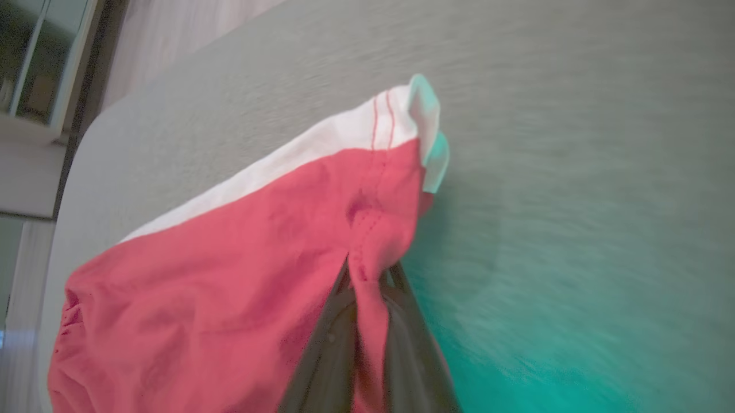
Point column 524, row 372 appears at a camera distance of 8.0 centimeters.
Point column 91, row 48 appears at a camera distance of 152.0 centimeters.
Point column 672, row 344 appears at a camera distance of 6.6 centimeters.
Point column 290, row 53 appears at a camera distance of 16.2 centimeters.
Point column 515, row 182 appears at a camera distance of 8.8 centimeters.
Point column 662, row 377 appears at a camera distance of 6.5 centimeters.
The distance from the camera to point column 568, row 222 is 8.0 centimeters.
